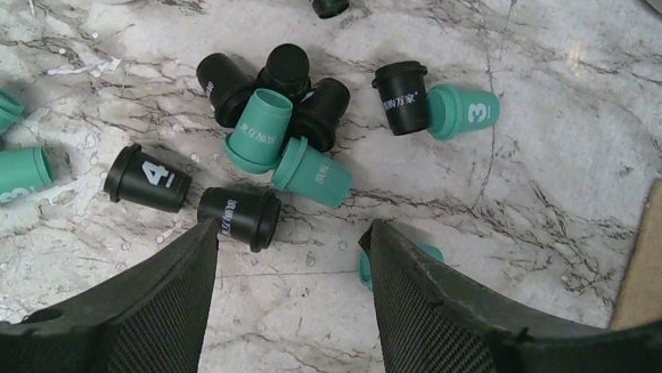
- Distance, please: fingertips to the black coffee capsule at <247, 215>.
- Distance is 10.3 cm.
